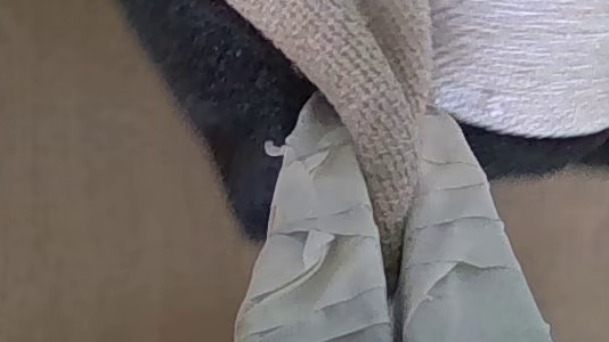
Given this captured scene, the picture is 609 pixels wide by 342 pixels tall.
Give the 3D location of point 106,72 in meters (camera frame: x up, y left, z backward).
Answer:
(0.062, 0.124, -0.465)

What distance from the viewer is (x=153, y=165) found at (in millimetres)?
496

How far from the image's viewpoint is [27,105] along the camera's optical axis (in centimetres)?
44.2

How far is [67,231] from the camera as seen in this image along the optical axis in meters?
0.472

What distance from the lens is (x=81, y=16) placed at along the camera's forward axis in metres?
0.449

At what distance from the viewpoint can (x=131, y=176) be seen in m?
0.489

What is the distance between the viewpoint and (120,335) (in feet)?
1.663

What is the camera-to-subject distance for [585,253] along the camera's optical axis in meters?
0.799

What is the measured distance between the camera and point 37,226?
1.511 feet

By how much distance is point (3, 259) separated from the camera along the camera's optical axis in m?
0.453
